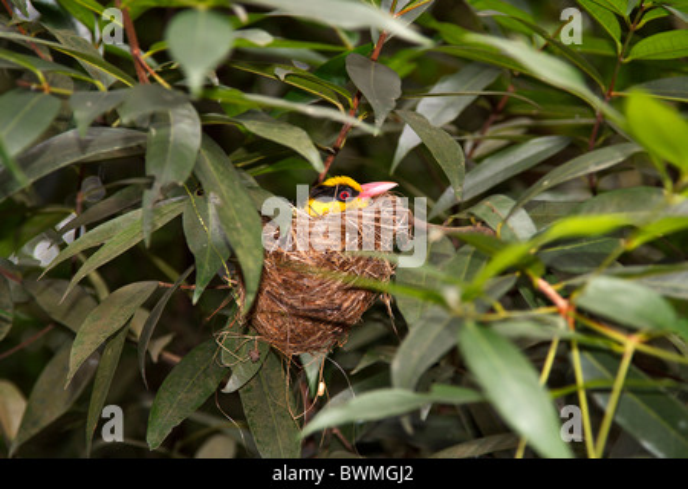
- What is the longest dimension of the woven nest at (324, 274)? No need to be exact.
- It measures roughly 5 inches.
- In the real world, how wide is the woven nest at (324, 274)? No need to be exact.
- roughly 4 inches
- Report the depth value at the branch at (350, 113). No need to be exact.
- The camera is 30 inches from the branch at (350, 113).
